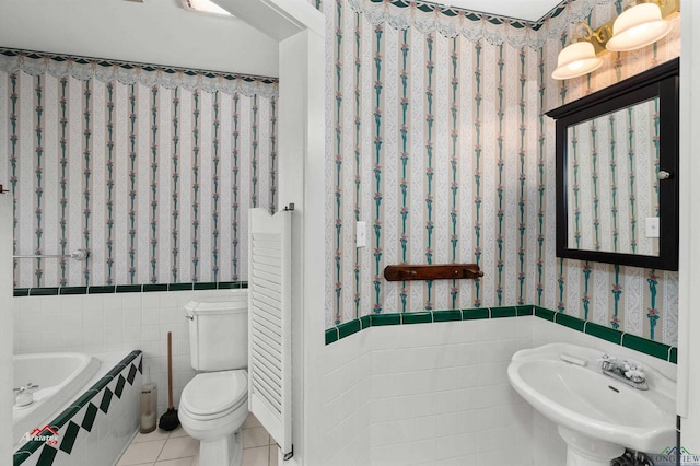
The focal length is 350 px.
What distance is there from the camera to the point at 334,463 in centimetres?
150

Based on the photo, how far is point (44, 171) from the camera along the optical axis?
232cm

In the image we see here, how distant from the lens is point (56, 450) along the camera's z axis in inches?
58.6

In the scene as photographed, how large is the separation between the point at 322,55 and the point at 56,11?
1644 mm

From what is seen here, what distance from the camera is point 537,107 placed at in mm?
1883

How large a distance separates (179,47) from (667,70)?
2516 mm

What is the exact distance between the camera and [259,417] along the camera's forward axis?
157 cm

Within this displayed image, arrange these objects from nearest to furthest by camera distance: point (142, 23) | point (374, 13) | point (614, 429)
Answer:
1. point (614, 429)
2. point (374, 13)
3. point (142, 23)

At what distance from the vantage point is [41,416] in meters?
1.60

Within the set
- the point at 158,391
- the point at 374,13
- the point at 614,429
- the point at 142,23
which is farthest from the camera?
the point at 158,391

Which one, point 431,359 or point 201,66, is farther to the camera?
point 201,66

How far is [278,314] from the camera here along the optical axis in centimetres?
143

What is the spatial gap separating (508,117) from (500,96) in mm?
116

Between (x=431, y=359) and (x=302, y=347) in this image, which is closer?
(x=302, y=347)

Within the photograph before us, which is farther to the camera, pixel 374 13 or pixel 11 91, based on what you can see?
pixel 11 91

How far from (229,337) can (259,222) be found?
114 cm

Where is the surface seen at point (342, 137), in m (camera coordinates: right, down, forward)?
(-0.03, -0.42, 1.53)

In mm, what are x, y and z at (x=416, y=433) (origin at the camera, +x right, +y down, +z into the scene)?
(331, 1002, 1753)

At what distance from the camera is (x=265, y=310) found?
152 cm

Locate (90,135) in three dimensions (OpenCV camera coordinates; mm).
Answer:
(-1759, -663, 2377)

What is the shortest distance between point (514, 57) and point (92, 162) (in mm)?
2712

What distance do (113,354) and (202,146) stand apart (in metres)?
1.55

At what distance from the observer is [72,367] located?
223 cm
